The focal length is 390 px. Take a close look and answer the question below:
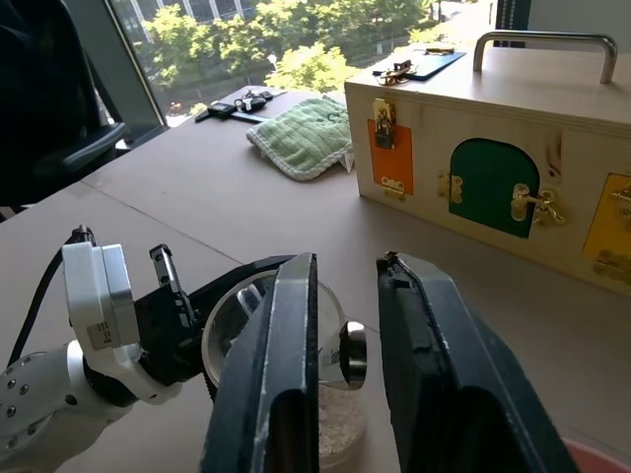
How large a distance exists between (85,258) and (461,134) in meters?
0.26

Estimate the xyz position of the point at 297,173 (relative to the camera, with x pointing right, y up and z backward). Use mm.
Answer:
(-16, 81, -486)

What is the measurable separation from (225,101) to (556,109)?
0.62 metres

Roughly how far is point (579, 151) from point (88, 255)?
0.28 meters

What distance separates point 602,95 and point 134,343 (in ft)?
0.99

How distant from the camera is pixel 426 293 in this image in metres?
0.07

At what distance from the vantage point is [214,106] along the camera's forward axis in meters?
0.73

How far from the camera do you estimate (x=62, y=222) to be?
1.736 ft

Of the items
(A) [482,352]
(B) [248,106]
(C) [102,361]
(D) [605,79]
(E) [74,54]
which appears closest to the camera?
(A) [482,352]

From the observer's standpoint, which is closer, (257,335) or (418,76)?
(257,335)

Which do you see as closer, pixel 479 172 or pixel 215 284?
pixel 215 284

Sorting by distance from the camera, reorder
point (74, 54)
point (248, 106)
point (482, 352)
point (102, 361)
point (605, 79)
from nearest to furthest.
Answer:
point (482, 352) → point (102, 361) → point (605, 79) → point (248, 106) → point (74, 54)

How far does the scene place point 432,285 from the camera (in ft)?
0.24

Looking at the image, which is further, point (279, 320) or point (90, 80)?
point (90, 80)

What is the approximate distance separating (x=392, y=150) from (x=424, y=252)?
0.313 ft

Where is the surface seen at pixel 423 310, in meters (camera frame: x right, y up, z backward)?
(0.020, -0.013, -0.069)

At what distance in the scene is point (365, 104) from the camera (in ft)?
1.11

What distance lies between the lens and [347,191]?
0.45 metres

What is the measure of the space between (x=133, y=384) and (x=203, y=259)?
221 mm

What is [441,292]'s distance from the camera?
7.1 centimetres

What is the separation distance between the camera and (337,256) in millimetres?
373

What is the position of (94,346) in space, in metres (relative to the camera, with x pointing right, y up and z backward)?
(-0.095, -0.047, -0.171)

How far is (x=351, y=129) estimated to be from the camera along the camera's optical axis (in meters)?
0.37
